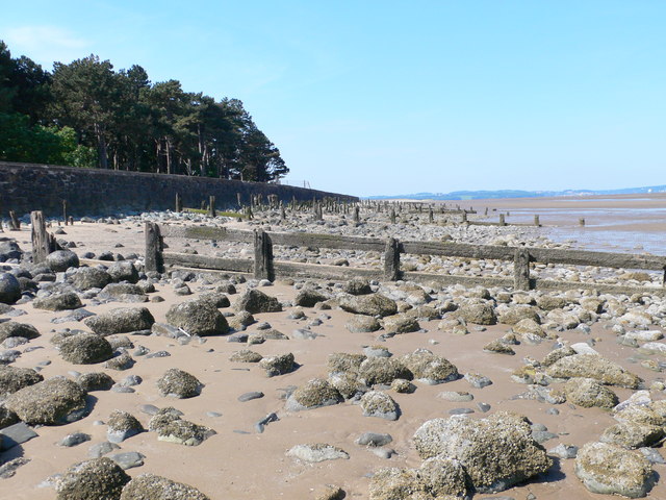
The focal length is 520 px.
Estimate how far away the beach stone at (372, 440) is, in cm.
381.6
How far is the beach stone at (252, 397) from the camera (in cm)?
462.9
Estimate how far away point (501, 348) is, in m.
5.988
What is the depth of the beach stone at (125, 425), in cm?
385.9
